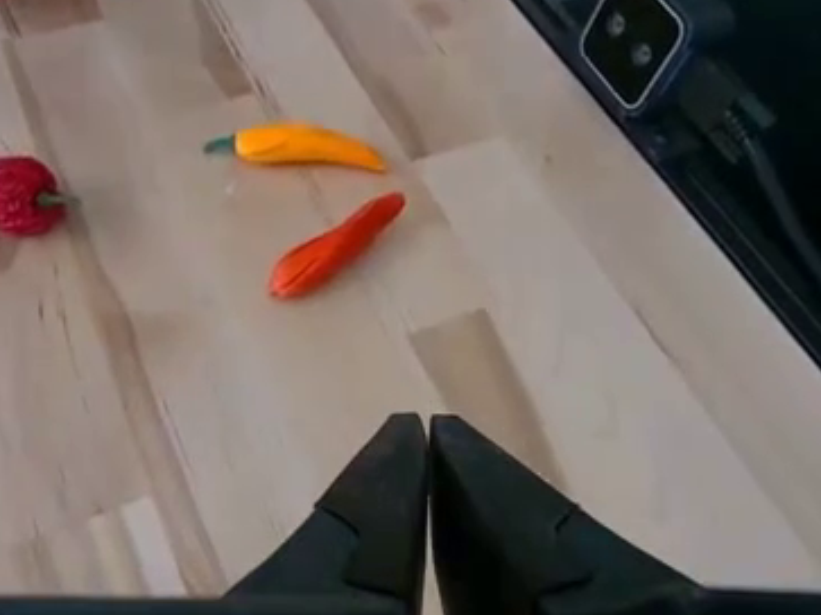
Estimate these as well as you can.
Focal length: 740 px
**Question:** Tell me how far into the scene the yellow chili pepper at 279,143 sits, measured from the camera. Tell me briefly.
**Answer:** The camera is 274 millimeters from the yellow chili pepper at 279,143.

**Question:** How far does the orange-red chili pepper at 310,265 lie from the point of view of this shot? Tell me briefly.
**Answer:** 249 millimeters.

